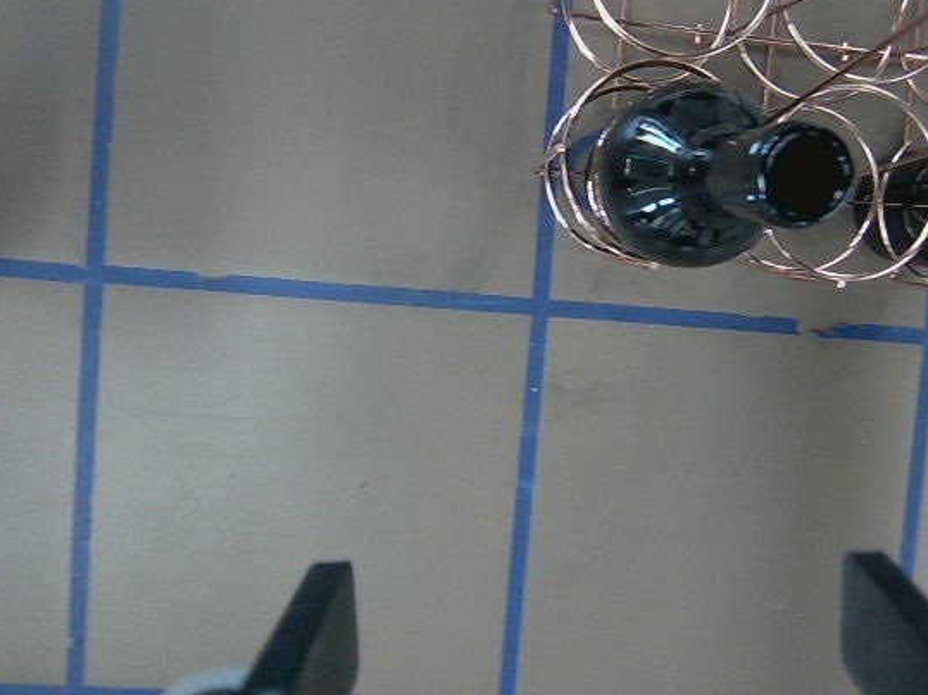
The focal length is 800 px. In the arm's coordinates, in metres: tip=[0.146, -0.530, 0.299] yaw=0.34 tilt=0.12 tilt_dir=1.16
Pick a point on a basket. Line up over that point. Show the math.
Basket: pixel (668, 30)
Spot straight below the gripper: (514, 380)
Offset right in the picture ≈ 0.091 m
Offset up in the picture ≈ 0.198 m
Picture right, in the arm's axes = (cos(yaw), sin(yaw)) = (cos(0.34), sin(0.34)) = (0.943, 0.333)
Picture up, in the arm's axes = (-sin(yaw), cos(yaw)) = (-0.333, 0.943)
Move = offset right · picture right + offset up · picture up = 0.091 · (0.943, 0.333) + 0.198 · (-0.333, 0.943) = (0.020, 0.217) m
Target = tip + move = (0.146, -0.530) + (0.020, 0.217) = (0.166, -0.313) m
Distance to move = √(0.020² + 0.217²) = 0.218 m
Lined up already (within 0.02 m)? 0.218 ≥ 0.02, so no
